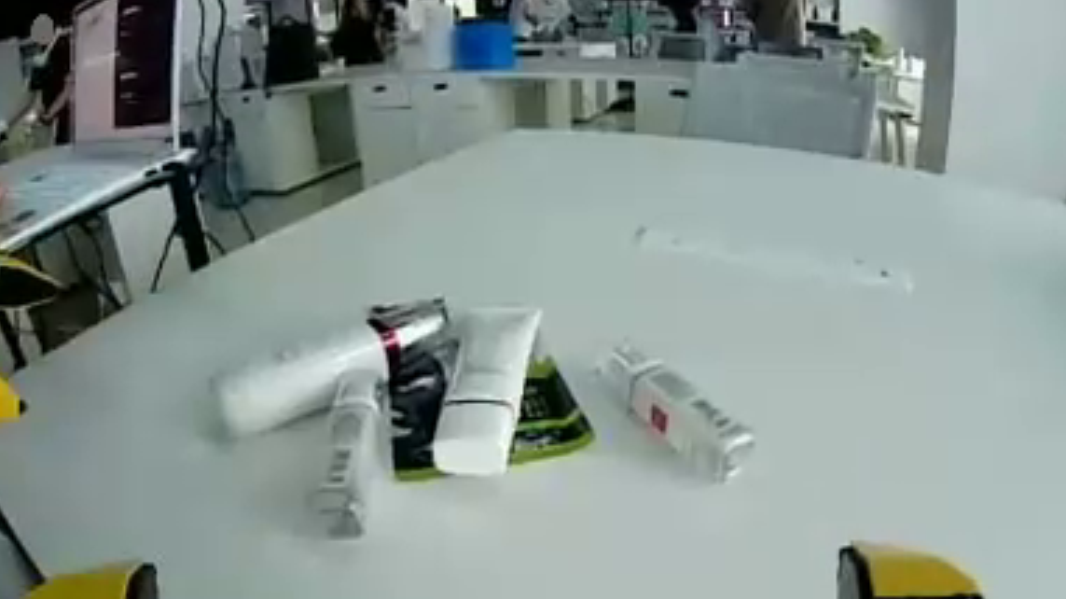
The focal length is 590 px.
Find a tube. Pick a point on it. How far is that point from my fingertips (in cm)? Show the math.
Where the fingertips would meet: at (545, 543), depth: about 12.8 cm
Tube: at (474, 443), depth: about 29.6 cm
Forward = object depth - fingertip depth = 29.6 - 12.8 = 16.8 cm
Right of the fingertips: about -2.3 cm
Down from the fingertips: about 1.7 cm
Distance = sqrt(forward^2 + right^2 + down^2) = sqrt(16.8^2 + (-2.3)^2 + 1.7^2) = 17.0 cm
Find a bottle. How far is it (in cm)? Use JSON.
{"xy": [714, 443], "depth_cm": 28.4}
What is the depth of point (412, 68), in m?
3.006
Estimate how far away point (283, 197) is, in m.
3.603
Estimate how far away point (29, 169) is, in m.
0.716
